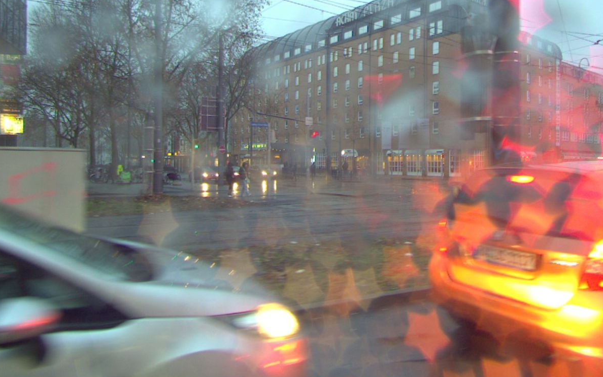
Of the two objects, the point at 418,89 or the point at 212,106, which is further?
the point at 418,89

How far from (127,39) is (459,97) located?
29.0m

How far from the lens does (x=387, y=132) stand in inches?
2904

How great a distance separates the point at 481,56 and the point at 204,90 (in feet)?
99.3

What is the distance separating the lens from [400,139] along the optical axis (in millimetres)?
71434

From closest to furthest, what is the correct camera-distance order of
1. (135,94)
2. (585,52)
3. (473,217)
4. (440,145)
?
(473,217) < (440,145) < (585,52) < (135,94)

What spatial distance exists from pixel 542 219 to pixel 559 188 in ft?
1.36

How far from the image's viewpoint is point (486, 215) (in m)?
3.74

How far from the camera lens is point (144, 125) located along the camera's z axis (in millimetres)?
20853

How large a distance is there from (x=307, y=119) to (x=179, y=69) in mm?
20035

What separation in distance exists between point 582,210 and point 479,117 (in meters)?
3.91

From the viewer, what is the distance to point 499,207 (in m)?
4.20

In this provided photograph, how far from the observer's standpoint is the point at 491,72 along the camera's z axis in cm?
725

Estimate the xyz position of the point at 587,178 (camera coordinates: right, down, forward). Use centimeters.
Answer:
(191, -7, 342)

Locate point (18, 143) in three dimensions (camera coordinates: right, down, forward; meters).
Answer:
(-2.50, -0.38, 4.30)

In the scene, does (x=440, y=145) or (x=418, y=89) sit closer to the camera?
(x=440, y=145)

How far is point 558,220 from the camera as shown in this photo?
12.4 feet

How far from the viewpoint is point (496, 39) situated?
7210mm

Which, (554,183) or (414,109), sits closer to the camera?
(554,183)

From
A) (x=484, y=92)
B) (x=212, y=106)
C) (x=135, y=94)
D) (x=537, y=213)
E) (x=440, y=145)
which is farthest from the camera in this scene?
(x=212, y=106)

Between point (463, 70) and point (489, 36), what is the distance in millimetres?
560

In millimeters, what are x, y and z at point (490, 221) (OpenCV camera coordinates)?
(1364, 228, 3698)

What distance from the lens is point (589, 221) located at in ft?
10.7
